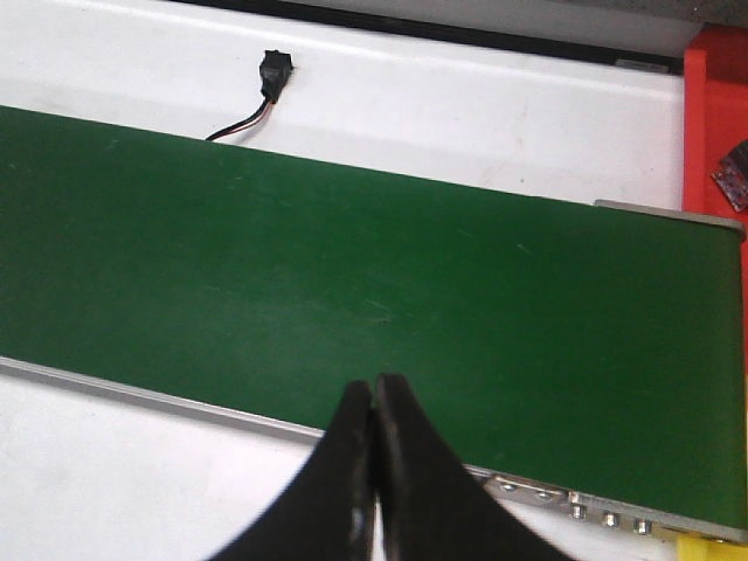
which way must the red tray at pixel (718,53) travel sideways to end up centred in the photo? Left.
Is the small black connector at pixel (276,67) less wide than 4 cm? Yes.
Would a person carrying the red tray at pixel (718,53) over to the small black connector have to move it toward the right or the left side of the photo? Left.
